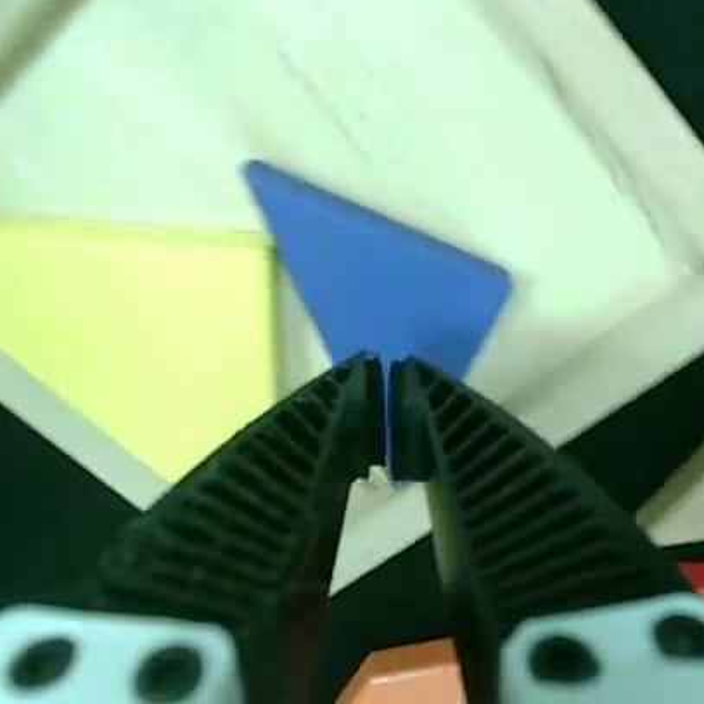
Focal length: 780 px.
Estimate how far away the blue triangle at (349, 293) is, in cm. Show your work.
True size ≈ 2.5 cm
Edges: (327, 346), (383, 216)
Size in the image = √((383 - 327)² + (346 - 216)²) = 142 px
Distance = focal length × true size / size in the image = 780 × 2.5 / 142 = 13.7 cm
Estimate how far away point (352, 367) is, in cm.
12.3
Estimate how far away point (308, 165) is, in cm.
13.0
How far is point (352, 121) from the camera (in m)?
0.127
